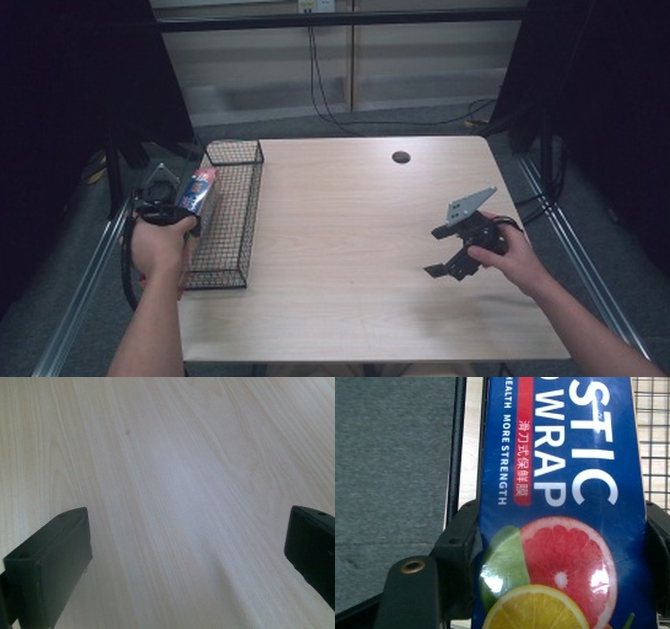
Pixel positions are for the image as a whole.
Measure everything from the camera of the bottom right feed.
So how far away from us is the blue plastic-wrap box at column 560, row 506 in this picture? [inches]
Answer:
about 3.2 in
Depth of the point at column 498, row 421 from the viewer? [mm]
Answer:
about 92 mm
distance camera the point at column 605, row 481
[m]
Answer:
about 0.082 m
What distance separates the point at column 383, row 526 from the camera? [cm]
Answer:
about 98.4 cm
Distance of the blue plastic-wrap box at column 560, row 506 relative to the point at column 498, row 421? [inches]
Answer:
about 1.4 in
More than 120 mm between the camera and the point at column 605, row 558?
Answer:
no
